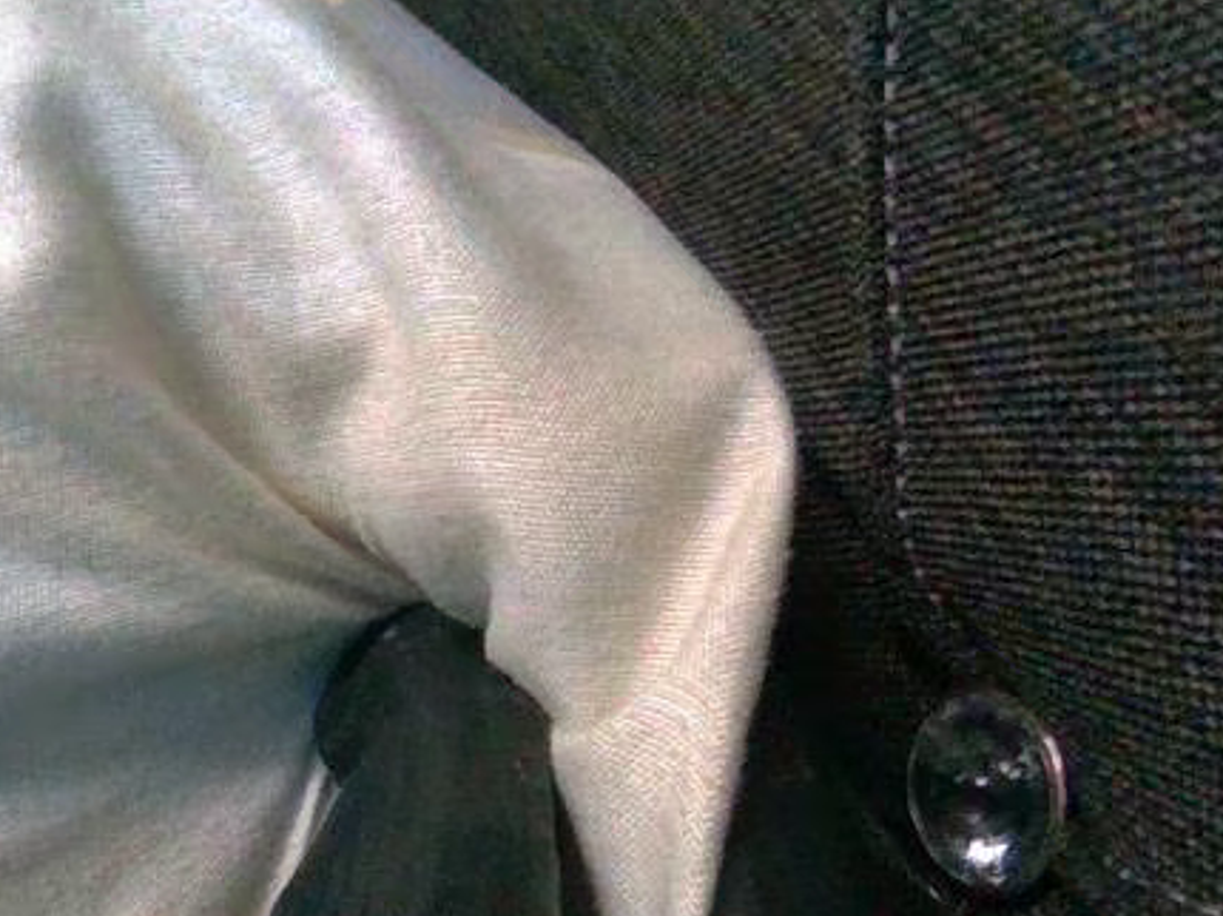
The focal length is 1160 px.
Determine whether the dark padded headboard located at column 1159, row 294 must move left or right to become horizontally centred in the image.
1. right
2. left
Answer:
2.
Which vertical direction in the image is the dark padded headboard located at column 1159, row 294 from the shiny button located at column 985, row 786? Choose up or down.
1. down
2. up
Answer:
2.
